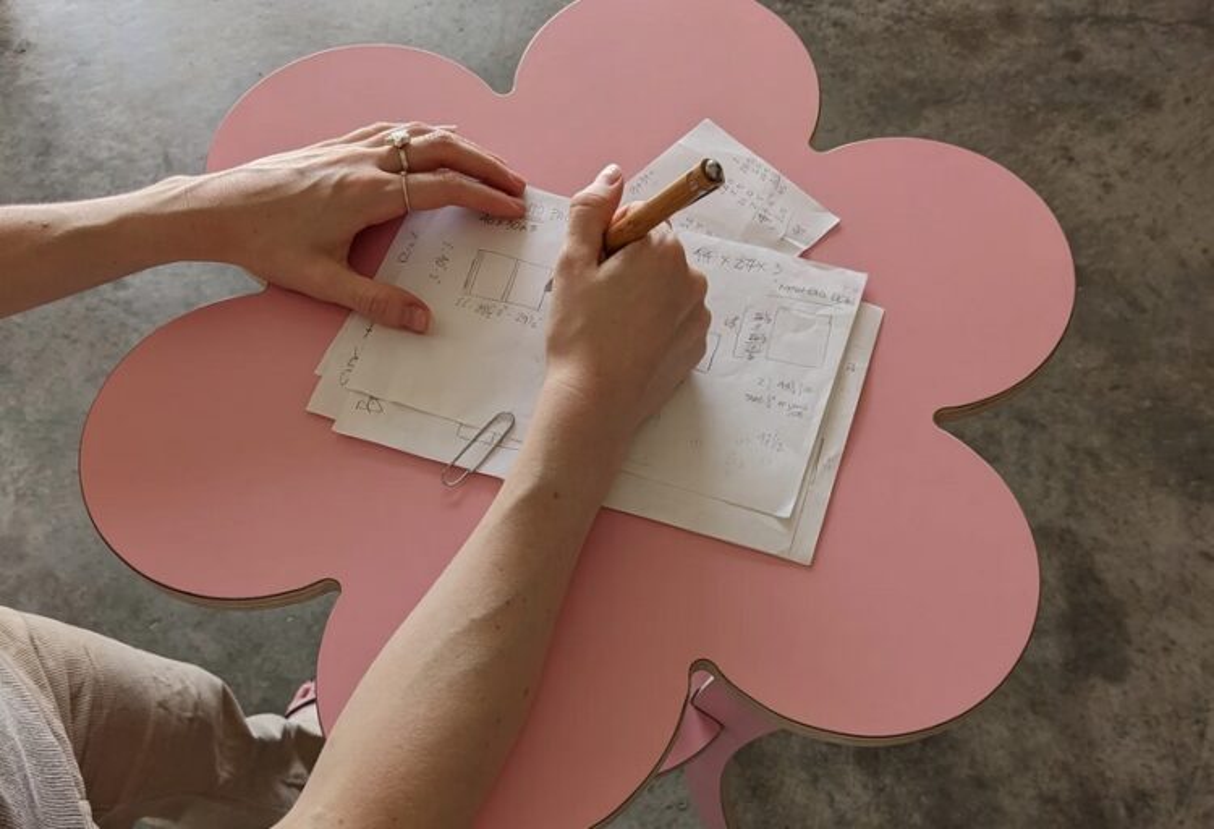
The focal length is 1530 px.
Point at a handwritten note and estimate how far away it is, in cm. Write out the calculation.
Position in the image: (706, 428)
Endpoints: (342, 331), (861, 369)
Size in the image = sqrt((861 - 342)**2 + (369 - 331)**2) = 520 px
Real size ~ 28.0 cm
Depth = focal length * real size / size in the image = 1530 * 28.0 / 520 = 82.4 cm
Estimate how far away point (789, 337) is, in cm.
82.4
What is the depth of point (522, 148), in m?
0.895
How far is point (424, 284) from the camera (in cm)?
84.6
